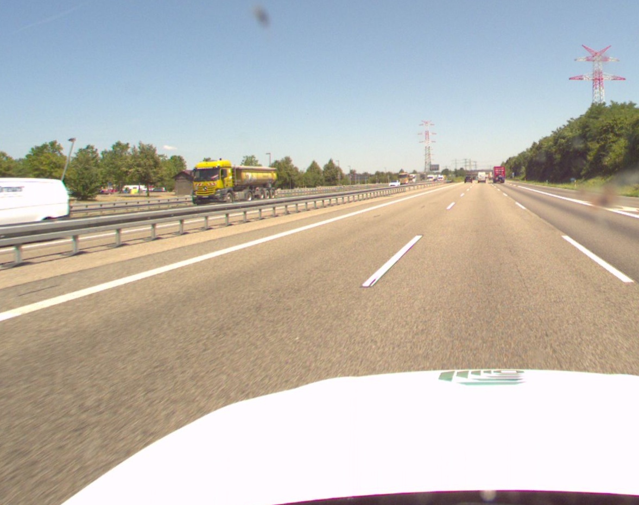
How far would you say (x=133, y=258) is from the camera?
1196 cm

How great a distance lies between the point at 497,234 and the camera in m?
13.5

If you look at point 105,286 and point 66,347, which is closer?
point 66,347

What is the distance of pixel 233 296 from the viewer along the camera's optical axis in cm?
770

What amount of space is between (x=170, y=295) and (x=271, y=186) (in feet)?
156

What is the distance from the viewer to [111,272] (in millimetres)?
10265

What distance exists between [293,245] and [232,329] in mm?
6955

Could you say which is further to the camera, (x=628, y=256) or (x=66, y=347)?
(x=628, y=256)

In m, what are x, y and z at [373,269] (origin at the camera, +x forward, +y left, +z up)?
(9.10, -0.94, -0.29)

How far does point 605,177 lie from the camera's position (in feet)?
182

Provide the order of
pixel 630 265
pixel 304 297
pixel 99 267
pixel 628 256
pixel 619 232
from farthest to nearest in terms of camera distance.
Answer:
pixel 619 232 → pixel 99 267 → pixel 628 256 → pixel 630 265 → pixel 304 297

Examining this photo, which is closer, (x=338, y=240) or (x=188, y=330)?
(x=188, y=330)

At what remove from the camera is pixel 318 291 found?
24.7 ft

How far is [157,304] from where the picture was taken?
24.7ft

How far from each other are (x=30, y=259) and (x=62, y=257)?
19.8 inches

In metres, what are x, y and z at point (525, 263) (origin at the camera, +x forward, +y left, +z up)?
(8.83, -3.59, -0.26)

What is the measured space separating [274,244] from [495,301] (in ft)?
25.6

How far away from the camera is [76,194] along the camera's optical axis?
1908cm

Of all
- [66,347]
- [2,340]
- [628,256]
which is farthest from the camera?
[628,256]

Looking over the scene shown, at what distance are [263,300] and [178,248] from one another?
633cm

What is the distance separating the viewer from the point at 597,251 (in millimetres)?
9528

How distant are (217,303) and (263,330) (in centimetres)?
167

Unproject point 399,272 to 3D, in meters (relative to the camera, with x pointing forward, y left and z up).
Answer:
(8.56, -1.31, -0.34)
